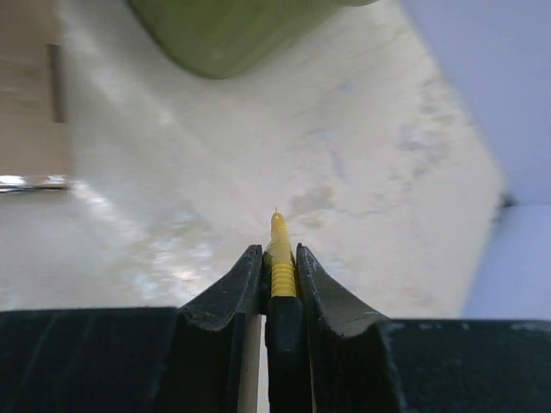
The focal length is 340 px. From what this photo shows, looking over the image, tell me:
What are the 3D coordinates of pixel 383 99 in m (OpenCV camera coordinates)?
(0.127, -0.141, 0.423)

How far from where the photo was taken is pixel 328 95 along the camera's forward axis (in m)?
0.374

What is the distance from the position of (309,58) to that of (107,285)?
0.295 meters

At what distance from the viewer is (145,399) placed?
0.097ft

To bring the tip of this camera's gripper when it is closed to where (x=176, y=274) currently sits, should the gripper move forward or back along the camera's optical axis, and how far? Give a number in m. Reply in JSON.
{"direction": "forward", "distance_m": 0.123}

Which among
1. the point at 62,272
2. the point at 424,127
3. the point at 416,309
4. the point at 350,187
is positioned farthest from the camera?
the point at 424,127

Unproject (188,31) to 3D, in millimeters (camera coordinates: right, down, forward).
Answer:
(-63, -120, 224)

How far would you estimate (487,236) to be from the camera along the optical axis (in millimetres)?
535

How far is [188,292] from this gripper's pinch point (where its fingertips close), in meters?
0.155

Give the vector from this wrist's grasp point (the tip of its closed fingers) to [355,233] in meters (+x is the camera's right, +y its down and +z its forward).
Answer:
(0.083, 0.007, 0.231)

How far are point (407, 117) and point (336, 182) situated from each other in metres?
0.161

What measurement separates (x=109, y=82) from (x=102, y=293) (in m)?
0.159

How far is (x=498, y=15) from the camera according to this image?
0.399 m

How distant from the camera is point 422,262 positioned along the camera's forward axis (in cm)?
44.0

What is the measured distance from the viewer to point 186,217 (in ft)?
0.918

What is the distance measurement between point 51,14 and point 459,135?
0.511 metres

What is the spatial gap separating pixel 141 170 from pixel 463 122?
0.478 m

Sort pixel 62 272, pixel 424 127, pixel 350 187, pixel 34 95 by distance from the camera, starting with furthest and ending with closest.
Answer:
1. pixel 424 127
2. pixel 350 187
3. pixel 62 272
4. pixel 34 95

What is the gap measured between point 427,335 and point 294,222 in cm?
30.4

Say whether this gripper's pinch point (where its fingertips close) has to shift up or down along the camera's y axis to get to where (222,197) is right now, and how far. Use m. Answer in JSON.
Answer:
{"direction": "up", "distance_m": 0.031}

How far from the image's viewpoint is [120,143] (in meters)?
0.257

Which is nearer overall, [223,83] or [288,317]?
[288,317]

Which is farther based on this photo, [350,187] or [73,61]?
[350,187]

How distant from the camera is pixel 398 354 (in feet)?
0.105

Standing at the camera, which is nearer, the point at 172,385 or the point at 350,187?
the point at 172,385

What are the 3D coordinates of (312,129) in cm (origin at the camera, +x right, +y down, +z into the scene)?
(3.2, -8.7, 35.8)

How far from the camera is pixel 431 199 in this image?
0.461 m
